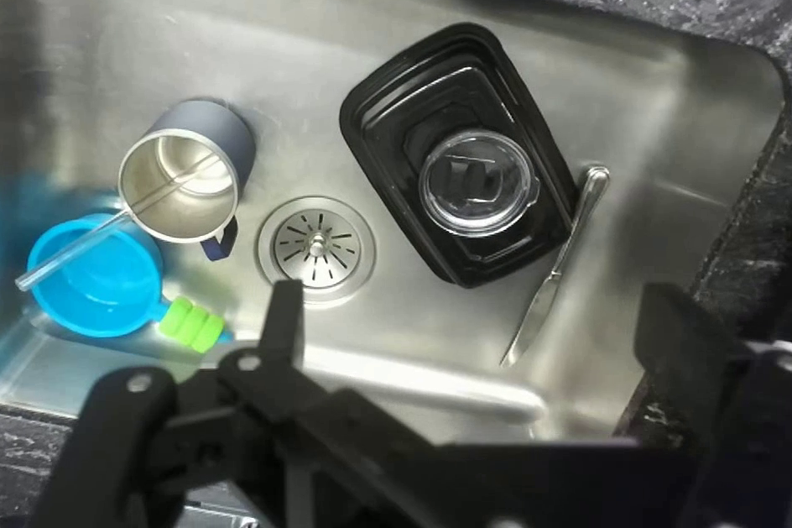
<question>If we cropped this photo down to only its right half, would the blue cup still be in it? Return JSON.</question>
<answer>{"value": "no"}</answer>
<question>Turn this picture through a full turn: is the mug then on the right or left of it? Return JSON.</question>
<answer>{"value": "left"}</answer>
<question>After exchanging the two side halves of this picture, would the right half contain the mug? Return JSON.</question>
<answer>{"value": "yes"}</answer>
